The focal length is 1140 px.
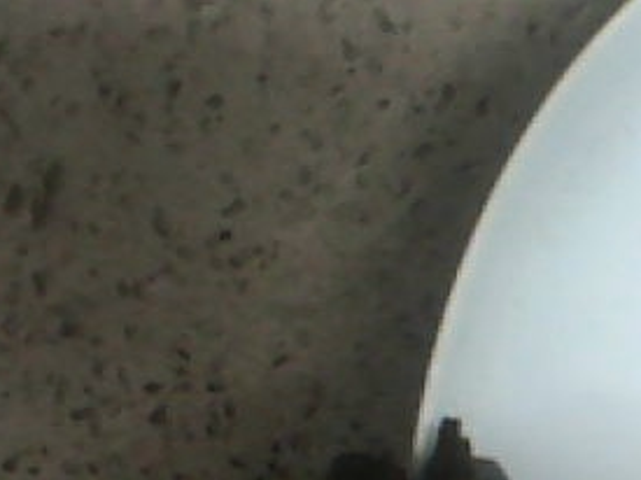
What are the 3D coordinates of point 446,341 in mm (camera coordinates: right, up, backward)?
(16, -13, -147)

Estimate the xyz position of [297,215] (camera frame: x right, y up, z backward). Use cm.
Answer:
(-0.3, 0.3, -14.8)

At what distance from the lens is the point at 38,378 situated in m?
0.14

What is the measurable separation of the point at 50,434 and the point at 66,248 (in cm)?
2.3

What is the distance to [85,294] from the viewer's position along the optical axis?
0.14 m

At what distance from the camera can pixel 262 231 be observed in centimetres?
14.7

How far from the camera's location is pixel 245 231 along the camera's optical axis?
147 millimetres

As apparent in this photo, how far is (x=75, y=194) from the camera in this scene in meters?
0.14

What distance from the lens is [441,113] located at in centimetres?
15.4

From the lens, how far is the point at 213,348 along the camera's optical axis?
0.471ft

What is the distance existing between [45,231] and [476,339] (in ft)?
0.18

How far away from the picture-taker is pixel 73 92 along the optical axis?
148mm

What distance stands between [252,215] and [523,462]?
1.87 inches

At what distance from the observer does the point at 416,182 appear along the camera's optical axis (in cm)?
15.1

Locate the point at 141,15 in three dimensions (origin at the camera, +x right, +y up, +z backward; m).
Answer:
(-0.023, 0.029, -0.151)

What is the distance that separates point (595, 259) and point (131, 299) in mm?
61

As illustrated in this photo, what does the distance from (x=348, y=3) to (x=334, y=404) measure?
0.05 meters

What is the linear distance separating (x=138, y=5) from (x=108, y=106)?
0.046ft
